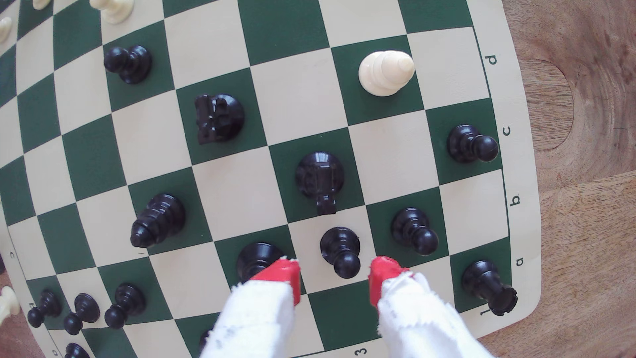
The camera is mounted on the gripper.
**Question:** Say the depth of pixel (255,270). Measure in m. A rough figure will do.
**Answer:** 0.18 meters.

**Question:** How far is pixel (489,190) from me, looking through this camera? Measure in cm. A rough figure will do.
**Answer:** 19 centimeters.

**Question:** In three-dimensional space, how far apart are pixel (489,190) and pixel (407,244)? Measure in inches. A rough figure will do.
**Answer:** 2 inches.

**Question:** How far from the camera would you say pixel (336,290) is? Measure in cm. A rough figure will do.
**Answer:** 20 centimeters.

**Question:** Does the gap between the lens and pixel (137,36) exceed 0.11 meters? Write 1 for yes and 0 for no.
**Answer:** 1

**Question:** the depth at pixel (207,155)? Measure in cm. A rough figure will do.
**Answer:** 18 centimeters.

